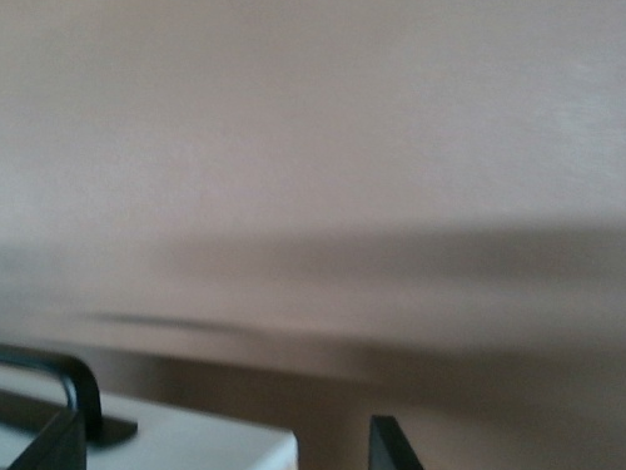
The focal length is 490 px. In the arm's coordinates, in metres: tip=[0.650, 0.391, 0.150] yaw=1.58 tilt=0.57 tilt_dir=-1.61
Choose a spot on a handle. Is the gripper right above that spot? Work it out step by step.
Handle: pixel (75, 375)
Spot straight below the gripper: (380, 327)
Error right in the image ≈ -0.119 m
Error up in the image ≈ -0.012 m
Image right, in the arm's axes = (cos(yaw), sin(yaw)) = (cos(1.58), sin(1.58)) = (-0.009, 1.000)
Image up, in the arm's axes = (-sin(yaw), cos(yaw)) = (-1.000, -0.009)
Move = error right * image right + error up * image up = -0.119 * (-0.009, 1.000) + (-0.012) * (-1.000, -0.009) = (0.013, -0.119) m
Goal = tip + move = (0.650, 0.391) + (0.013, -0.119) = (0.663, 0.272) m
Length of the move = sqrt(0.013^2 + (-0.119)^2) = 0.120 m
Lined up (within 0.02 m)? 0.120 >= 0.02, so no
